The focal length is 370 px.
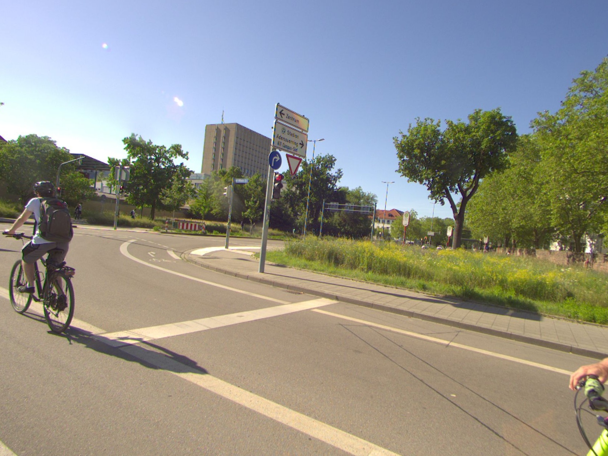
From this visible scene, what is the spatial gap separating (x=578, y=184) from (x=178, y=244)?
35.1 m

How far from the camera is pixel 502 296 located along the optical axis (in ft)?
36.0

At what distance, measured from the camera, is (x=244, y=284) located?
34.1ft

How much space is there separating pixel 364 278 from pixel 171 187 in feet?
144

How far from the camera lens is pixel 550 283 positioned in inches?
450

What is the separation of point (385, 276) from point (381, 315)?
506 cm

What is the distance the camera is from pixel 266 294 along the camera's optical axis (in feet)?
29.9

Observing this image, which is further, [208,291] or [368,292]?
[368,292]

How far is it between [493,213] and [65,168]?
53.2 meters

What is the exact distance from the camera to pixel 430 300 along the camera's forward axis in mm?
10296

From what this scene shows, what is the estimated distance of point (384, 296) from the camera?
33.8 ft

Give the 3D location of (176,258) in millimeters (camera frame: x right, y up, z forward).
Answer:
(-4904, -1145, 14385)

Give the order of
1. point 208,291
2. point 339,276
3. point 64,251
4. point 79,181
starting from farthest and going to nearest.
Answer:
point 79,181 → point 339,276 → point 208,291 → point 64,251

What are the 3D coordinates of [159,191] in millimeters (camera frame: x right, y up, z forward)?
(-19565, 4696, 50981)

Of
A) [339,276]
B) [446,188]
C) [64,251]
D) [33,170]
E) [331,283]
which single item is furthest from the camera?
[33,170]

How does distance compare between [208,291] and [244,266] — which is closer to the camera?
[208,291]

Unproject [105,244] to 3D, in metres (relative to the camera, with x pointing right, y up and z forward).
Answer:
(-8.20, -0.68, 15.50)

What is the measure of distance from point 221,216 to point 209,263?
209ft

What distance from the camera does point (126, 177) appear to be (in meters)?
27.5

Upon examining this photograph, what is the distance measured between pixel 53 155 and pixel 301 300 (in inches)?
1595

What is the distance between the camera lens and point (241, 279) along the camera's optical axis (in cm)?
1126

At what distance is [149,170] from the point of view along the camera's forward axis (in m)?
50.7

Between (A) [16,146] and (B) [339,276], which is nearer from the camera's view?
(B) [339,276]
